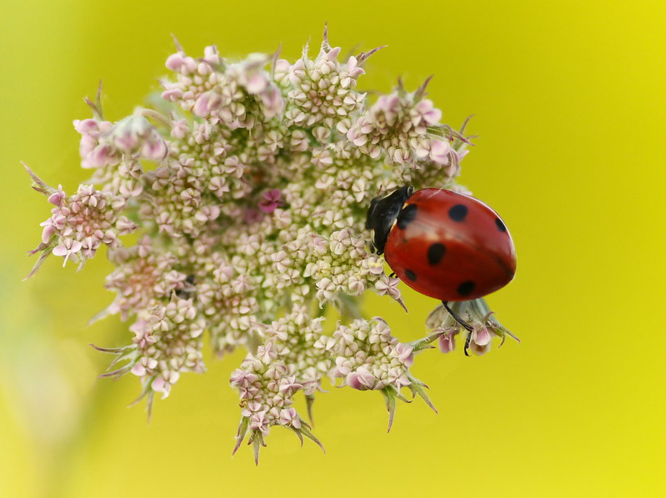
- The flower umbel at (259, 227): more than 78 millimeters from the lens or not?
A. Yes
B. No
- B
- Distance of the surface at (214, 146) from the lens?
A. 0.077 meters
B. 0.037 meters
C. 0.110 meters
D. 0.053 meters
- B
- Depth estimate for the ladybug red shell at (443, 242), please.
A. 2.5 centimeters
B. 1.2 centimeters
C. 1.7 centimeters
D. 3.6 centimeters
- D
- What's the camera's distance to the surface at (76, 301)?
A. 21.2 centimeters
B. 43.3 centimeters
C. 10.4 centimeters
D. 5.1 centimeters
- D
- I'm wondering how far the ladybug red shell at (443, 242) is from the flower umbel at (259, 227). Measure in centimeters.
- 1.0 centimeters
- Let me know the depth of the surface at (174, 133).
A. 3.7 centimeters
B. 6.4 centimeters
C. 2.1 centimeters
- A
